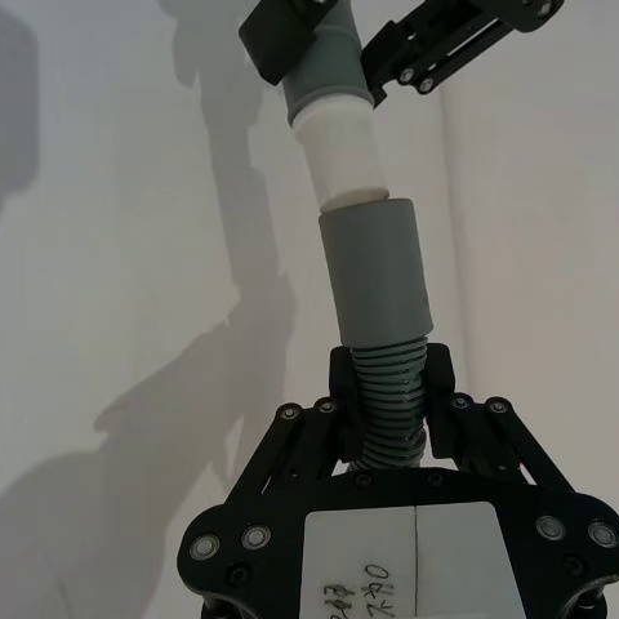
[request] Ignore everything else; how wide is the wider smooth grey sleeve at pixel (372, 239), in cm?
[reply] 2.8 cm.
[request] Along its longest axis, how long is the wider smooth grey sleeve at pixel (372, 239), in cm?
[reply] 4.2 cm.
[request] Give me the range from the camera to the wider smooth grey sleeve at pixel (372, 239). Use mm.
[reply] 151 mm.
